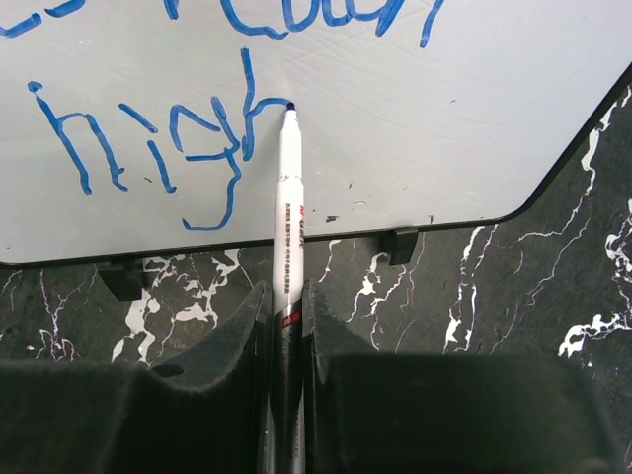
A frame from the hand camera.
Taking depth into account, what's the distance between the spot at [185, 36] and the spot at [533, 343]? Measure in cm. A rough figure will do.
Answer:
28cm
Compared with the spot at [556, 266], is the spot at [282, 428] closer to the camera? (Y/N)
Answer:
Y
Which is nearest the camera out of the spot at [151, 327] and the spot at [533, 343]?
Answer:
The spot at [151, 327]
